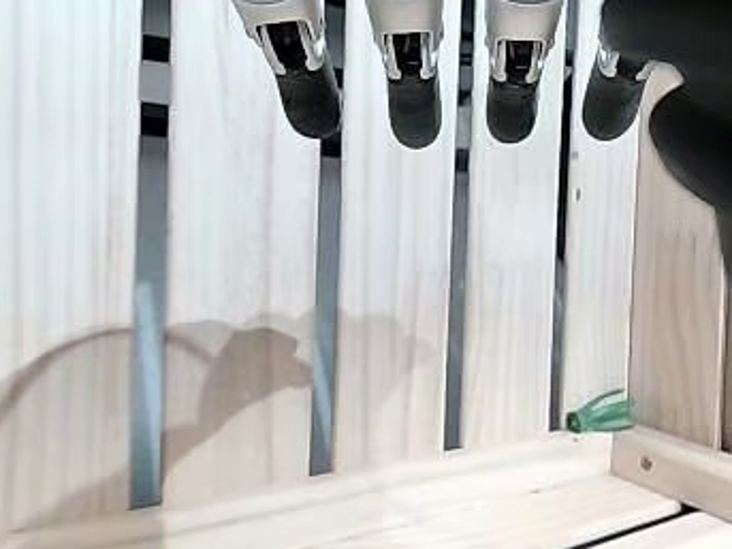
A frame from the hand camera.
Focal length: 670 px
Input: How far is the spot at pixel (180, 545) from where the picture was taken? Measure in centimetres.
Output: 24.7 cm
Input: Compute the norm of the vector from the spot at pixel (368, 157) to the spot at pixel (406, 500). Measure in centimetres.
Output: 14.8 cm
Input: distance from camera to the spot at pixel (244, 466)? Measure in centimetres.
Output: 27.2 cm
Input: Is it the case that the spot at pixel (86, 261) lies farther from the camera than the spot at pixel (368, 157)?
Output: no
